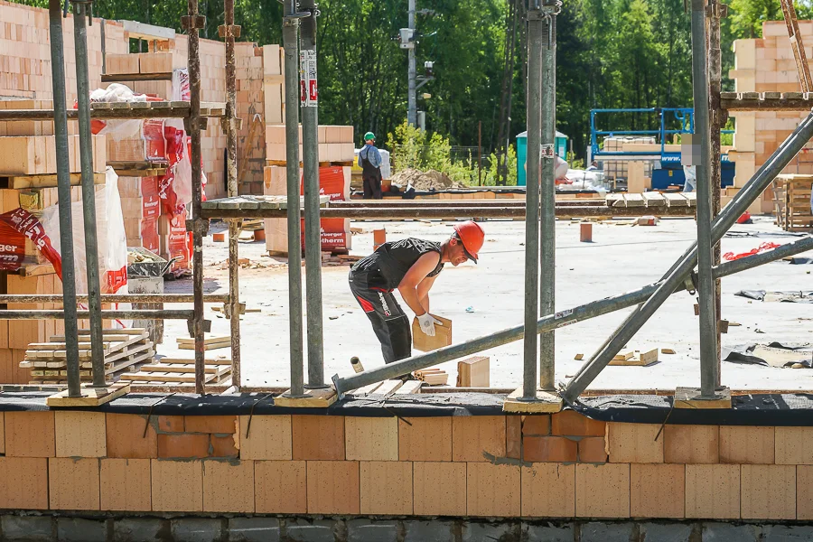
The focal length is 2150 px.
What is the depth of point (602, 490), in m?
10.094
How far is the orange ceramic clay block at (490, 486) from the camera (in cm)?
1021.1
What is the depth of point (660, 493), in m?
10.023
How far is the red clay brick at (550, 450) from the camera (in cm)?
1010.9
